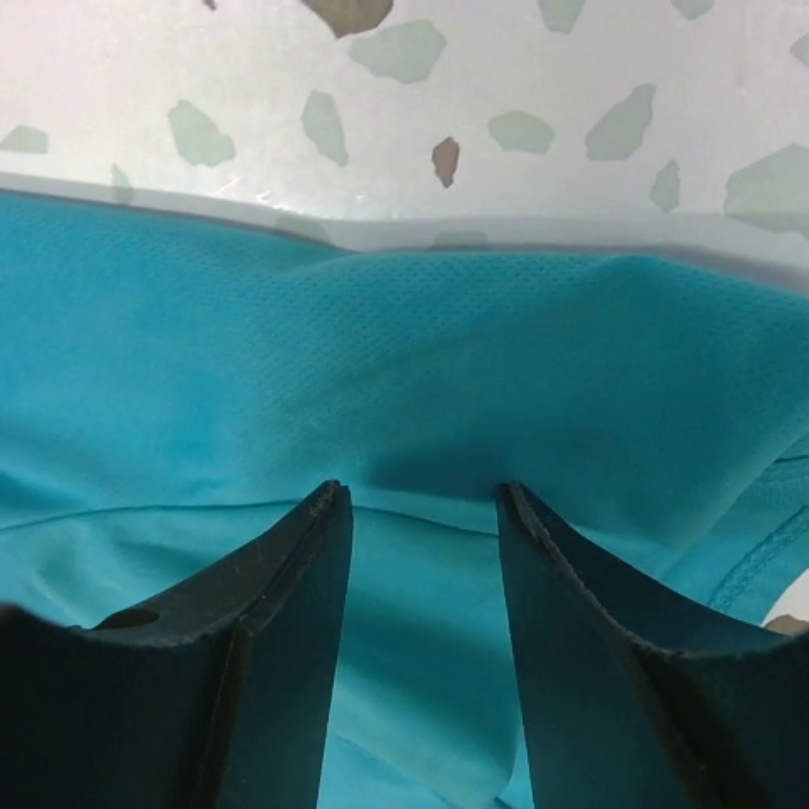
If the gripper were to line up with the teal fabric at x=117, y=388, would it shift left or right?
Pretty sure it's left.
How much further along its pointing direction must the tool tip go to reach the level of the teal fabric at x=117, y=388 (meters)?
Close to 0.027 meters.
